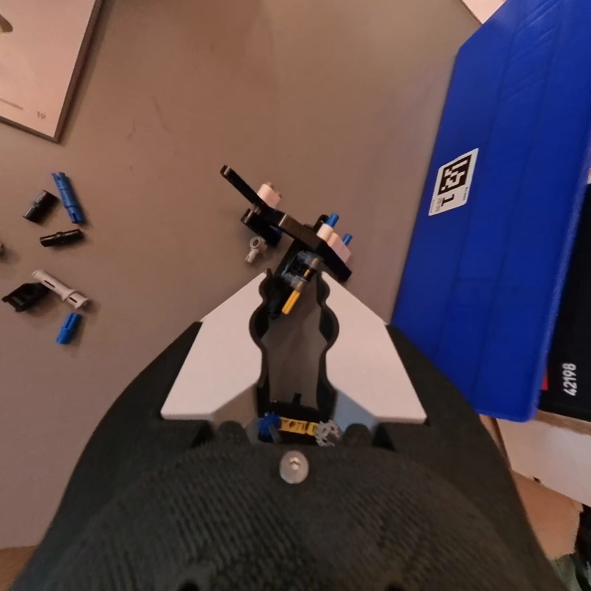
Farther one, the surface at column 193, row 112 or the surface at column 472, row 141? That would be the surface at column 472, row 141.
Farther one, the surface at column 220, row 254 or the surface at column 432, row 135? That would be the surface at column 432, row 135.
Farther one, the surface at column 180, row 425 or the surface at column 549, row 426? That would be the surface at column 549, row 426.
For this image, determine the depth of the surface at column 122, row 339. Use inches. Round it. It's 5 inches away.
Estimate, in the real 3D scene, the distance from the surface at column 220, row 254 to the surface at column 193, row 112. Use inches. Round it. It comes to 3 inches.
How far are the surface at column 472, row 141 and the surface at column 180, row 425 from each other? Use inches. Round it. About 9 inches.
